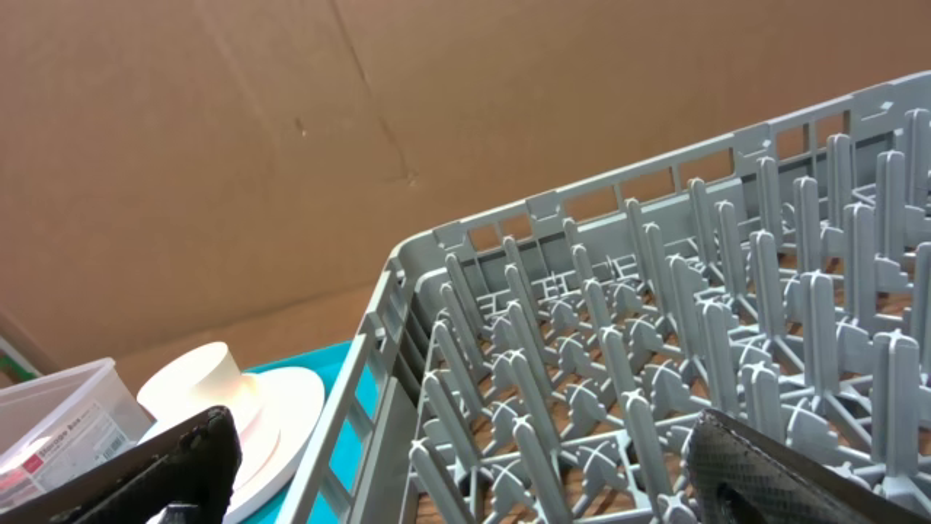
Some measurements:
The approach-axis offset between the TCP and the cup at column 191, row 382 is 225 mm.
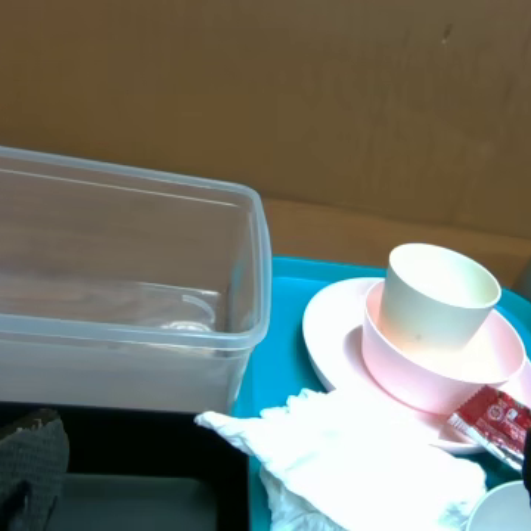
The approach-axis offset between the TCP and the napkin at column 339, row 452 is 106 mm.
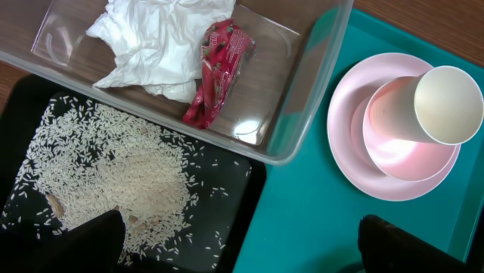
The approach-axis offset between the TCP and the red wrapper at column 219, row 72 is 180 mm.
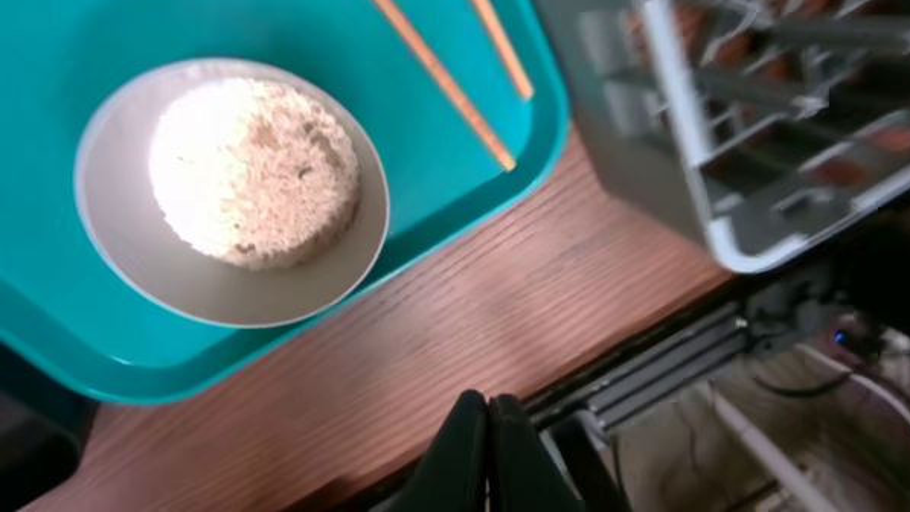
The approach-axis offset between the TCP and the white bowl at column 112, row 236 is 111 mm.
